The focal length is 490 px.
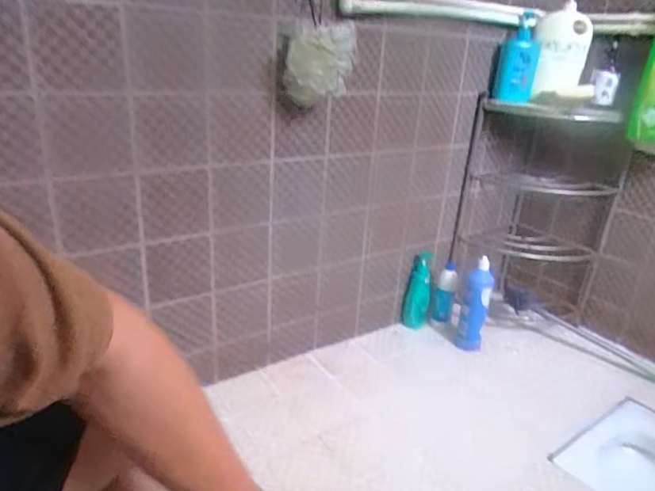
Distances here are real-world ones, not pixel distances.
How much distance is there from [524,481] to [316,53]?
970mm

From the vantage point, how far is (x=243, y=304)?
122.4 cm

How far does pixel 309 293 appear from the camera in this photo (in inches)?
51.80

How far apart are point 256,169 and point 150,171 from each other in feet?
0.76

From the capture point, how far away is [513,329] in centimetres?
152.6

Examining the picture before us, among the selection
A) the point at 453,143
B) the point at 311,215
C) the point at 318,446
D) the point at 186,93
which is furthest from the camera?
the point at 453,143

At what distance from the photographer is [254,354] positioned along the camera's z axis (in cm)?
128.5

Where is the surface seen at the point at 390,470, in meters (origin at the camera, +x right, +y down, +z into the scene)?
(0.131, 0.470, 1.029)

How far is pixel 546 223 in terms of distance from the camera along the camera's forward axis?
1.51 metres

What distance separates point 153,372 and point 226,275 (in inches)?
31.26

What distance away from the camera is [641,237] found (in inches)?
54.38

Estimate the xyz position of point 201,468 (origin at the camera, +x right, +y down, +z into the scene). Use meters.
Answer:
(-0.102, 0.182, 0.402)

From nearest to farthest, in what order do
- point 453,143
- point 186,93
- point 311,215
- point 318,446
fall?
point 186,93
point 318,446
point 311,215
point 453,143

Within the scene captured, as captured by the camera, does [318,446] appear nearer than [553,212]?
Yes

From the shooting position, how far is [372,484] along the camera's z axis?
98.9 cm

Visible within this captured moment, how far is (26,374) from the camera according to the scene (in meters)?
0.29

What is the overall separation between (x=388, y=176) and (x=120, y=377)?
41.62 inches

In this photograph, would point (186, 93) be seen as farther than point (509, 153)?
No

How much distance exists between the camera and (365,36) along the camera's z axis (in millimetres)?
1081

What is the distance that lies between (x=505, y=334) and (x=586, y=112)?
2.216ft

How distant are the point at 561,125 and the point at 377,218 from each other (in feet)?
1.78

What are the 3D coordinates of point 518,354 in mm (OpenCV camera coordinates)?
(569, 325, 1472)

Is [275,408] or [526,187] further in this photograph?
[526,187]
